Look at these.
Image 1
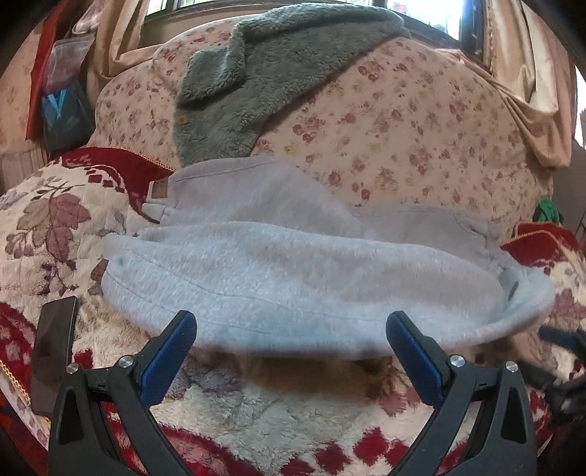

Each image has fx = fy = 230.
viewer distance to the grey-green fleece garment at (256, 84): 0.365 m
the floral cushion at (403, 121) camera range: 0.400 m
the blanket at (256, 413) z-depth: 0.133 m
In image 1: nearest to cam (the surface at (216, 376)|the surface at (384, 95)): the surface at (216, 376)
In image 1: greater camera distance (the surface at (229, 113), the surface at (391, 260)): the surface at (229, 113)
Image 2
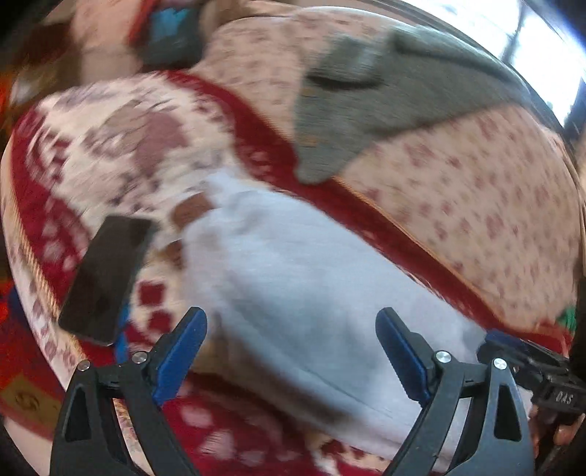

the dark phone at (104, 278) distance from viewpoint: 0.159 m
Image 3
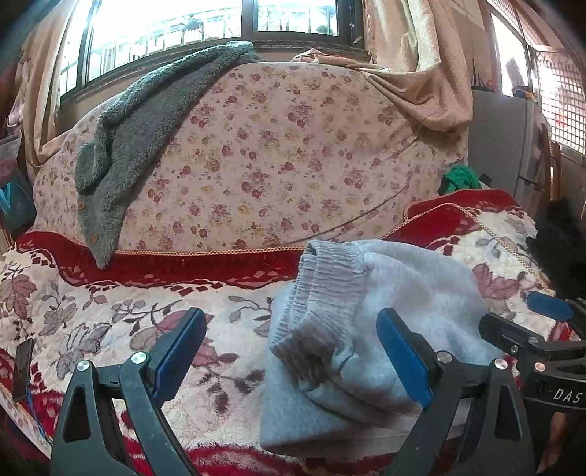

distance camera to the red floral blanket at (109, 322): 0.283 m
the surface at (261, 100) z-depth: 0.488 m
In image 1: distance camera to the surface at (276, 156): 0.417 m
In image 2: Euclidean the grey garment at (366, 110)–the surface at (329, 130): 0.086 m
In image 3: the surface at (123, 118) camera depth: 0.414 m
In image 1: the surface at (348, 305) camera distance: 0.224 m
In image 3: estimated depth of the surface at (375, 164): 0.572 m
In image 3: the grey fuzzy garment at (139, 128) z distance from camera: 0.433 m
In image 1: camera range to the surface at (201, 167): 0.375 m
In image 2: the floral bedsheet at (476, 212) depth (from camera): 0.371 m
